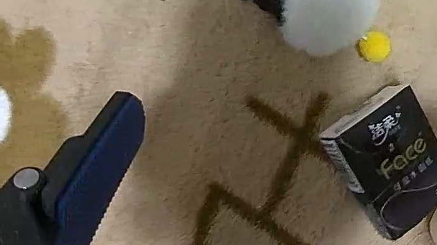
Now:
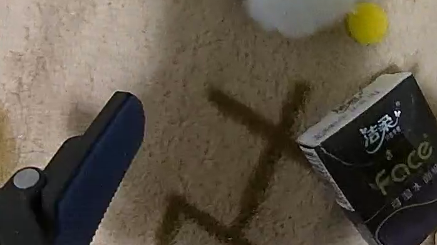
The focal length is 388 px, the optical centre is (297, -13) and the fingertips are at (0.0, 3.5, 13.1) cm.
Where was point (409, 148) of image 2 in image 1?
[407, 143]
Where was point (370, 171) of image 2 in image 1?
[376, 159]
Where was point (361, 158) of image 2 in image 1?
[369, 148]
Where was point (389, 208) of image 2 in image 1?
[391, 190]
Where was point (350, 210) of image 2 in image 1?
[361, 192]
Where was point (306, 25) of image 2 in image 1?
[327, 47]
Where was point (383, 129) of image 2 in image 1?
[387, 126]
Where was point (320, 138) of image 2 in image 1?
[338, 132]
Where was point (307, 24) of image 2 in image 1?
[328, 46]
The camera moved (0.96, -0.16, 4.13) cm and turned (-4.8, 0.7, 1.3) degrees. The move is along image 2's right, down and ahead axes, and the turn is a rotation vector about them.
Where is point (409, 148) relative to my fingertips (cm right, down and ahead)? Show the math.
Same point in image 1: (407, 143)
Lens distortion: large, but it has little effect on this depth
With the camera's turn undone = (407, 143) rotated by (4.8, -0.7, -1.3) degrees = (402, 104)
Parallax in y = 104 - 148 = -44 px
Pixels from centre = 104 - (-13) = 117 px
Depth = (focal length * move down - pixels from centre * move ahead) / parallax = (388 * (-0.16) - 117 * 4.13) / (-44) = (-62.08 - 483.21) / (-44) = -545.29 / (-44) = 12.4 cm
Right of the camera ≈ 3.9 cm
Down from the camera ≈ 5.7 cm
Offset = (right, down, depth) - fingertips = (3.9, 5.7, 12.4) - (0.0, 3.5, 13.1) = (3.9, 2.2, -0.7) cm
Is that point where the fingertips would close? no
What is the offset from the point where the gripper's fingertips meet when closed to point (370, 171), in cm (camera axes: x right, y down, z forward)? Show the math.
Same point in image 1: (376, 159)
Lens distortion: large, but it has little effect on this depth
With the camera's turn undone = (376, 159) rotated by (4.8, -0.7, -1.3) degrees = (372, 119)
Parallax in y = 119 - 171 = -52 px
Pixels from centre = 119 - (-13) = 132 px
Depth = (focal length * move down - pixels from centre * move ahead) / parallax = (388 * (-0.16) - 132 * 4.13) / (-52) = (-62.08 - 545.16) / (-52) = -607.24 / (-52) = 11.7 cm
Right of the camera ≈ 2.4 cm
Down from the camera ≈ 6.1 cm
Offset = (right, down, depth) - fingertips = (2.4, 6.1, 11.7) - (0.0, 3.5, 13.1) = (2.4, 2.6, -1.4) cm
Is that point where the fingertips would close? no
